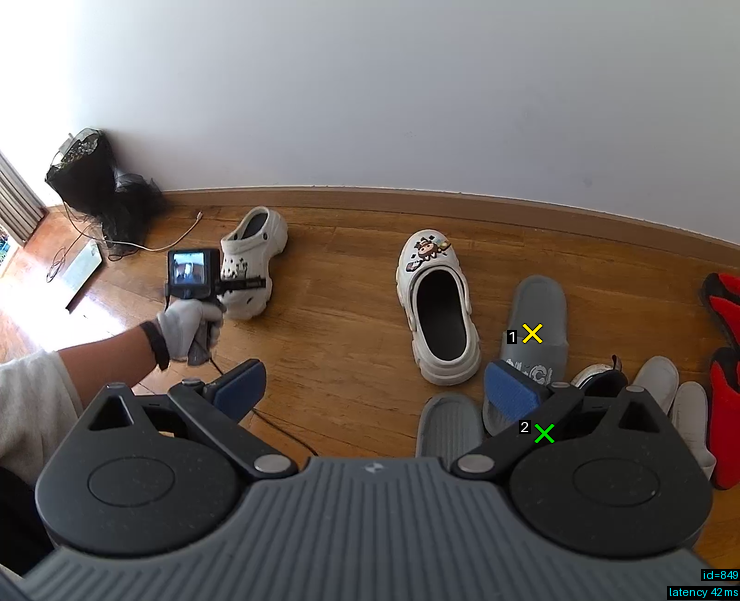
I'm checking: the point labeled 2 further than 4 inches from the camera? no
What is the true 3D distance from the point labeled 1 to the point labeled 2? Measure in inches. approx. 17.2 inches
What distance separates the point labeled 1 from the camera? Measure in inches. approx. 18.1 inches
